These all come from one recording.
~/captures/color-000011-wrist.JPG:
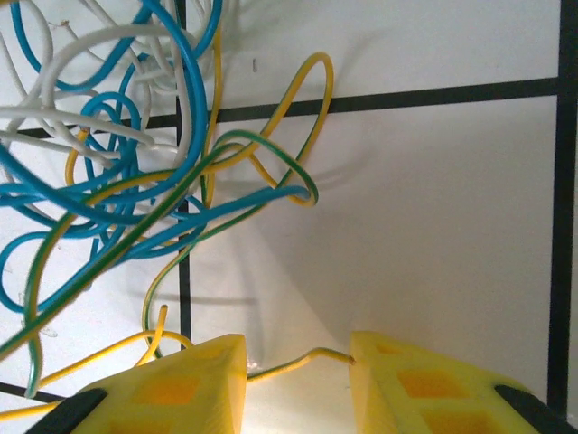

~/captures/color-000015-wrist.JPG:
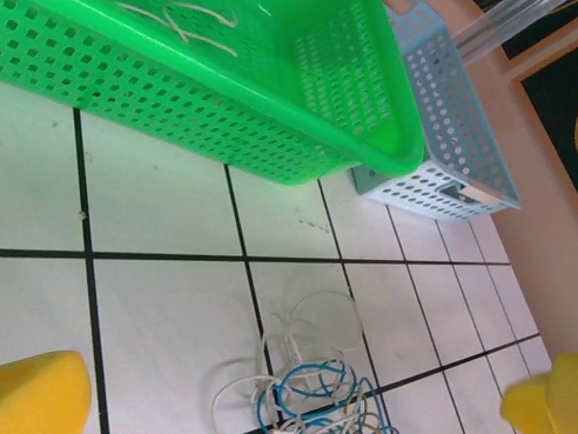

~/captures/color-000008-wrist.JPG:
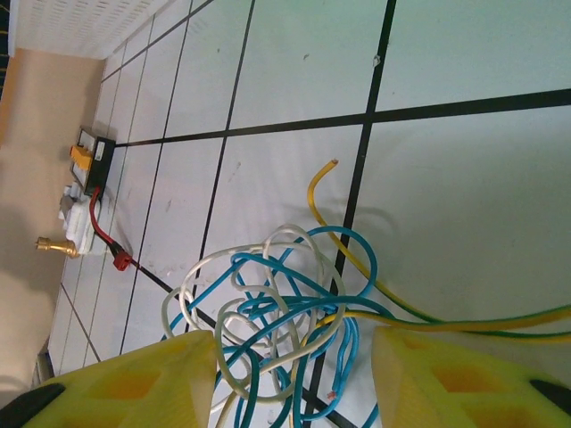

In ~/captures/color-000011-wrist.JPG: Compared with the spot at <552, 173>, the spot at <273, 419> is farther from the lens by 25 mm.
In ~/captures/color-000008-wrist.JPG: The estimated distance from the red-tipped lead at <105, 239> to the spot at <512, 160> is 316 mm.
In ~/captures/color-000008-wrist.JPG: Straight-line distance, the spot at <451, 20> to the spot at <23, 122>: 612 mm.
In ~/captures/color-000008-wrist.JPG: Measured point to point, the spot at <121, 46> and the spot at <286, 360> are 481 mm apart.
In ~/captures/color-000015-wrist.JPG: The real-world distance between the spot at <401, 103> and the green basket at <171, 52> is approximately 210 mm.
